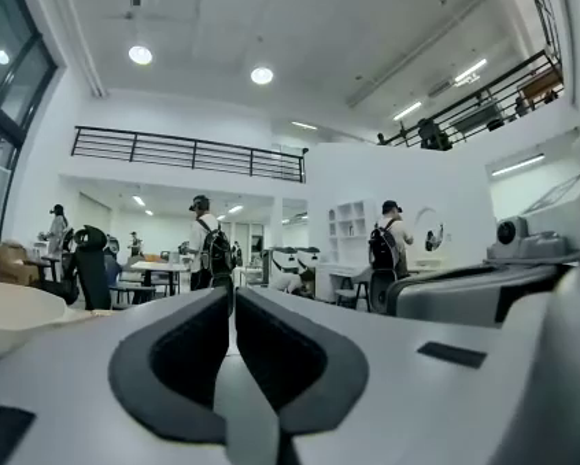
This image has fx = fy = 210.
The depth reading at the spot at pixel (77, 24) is one hundred ten centimetres.
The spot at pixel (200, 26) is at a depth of two hundred eighty-four centimetres.
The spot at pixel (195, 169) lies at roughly four hundred eighteen centimetres from the camera.
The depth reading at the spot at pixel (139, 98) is three hundred forty-eight centimetres.
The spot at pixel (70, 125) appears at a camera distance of two hundred forty centimetres.
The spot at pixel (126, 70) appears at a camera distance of three hundred two centimetres.
